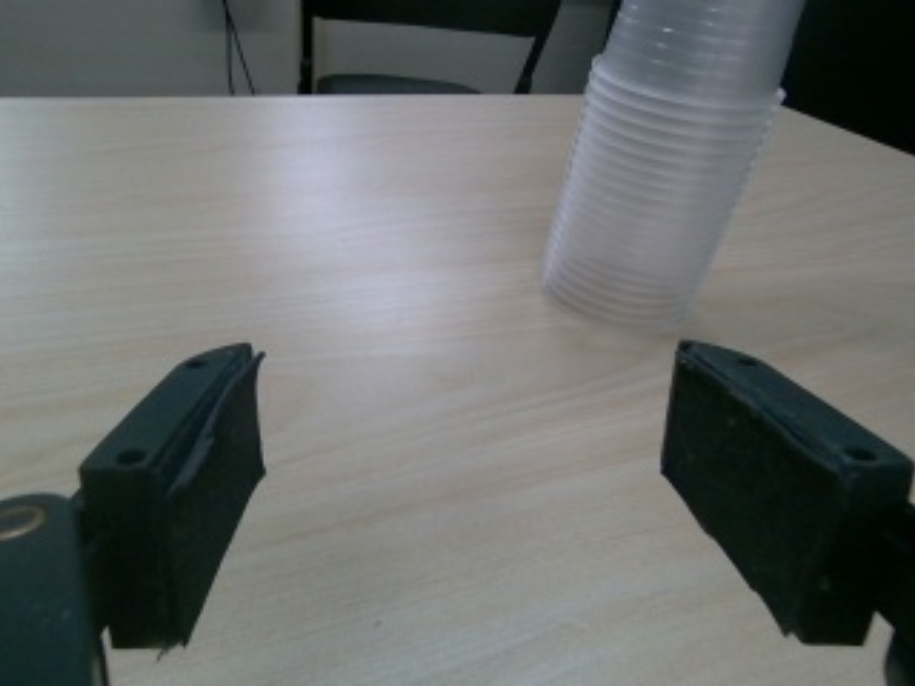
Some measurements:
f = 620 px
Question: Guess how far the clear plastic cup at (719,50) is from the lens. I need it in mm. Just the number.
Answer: 207

